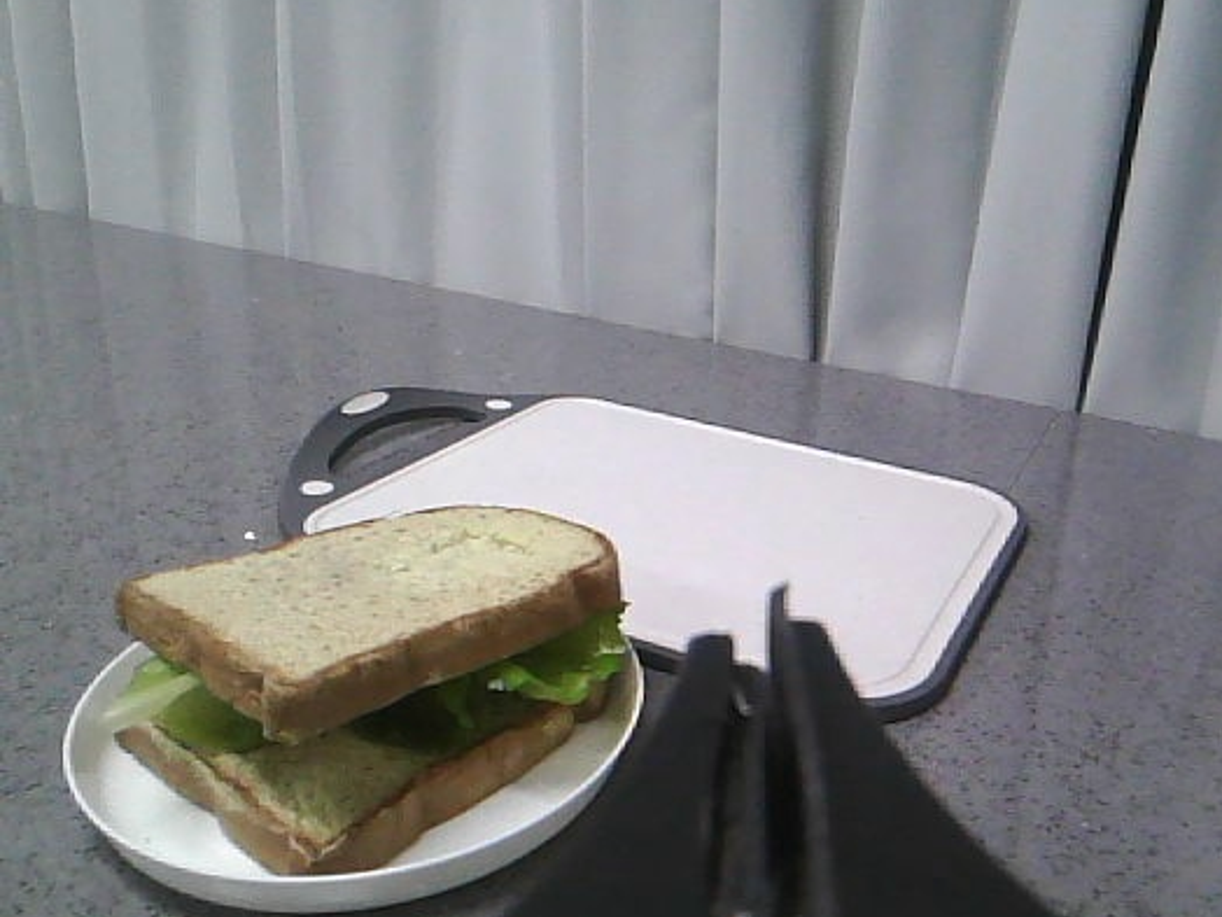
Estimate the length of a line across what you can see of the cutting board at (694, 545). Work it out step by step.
Physical size ≈ 35.6 cm
Endpoints: (299, 454), (983, 613)
Apparent size = √((983 − 299)² + (613 − 454)²) = 702 px
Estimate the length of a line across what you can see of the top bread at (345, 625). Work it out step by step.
Physical size ≈ 13.7 cm
Endpoints: (185, 666), (617, 558)
Apparent size = √((617 − 185)² + (666 − 558)²) = 445 px
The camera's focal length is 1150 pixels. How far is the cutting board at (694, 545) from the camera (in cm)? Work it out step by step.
Distance = focal length × physical size ÷ apparent size = 1150 × 35.6 ÷ 702 = 58.3 cm
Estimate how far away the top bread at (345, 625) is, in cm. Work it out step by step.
Distance = focal length × physical size ÷ apparent size = 1150 × 13.7 ÷ 445 = 35.4 cm
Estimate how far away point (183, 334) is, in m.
0.819
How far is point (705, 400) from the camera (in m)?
0.762
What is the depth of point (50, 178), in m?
1.128
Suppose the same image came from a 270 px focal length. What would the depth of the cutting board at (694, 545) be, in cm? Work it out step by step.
Distance = focal length × physical size ÷ apparent size = 270 × 35.6 ÷ 702 = 13.7 cm
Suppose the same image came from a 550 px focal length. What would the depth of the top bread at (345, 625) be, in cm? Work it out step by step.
Distance = focal length × physical size ÷ apparent size = 550 × 13.7 ÷ 445 = 16.9 cm
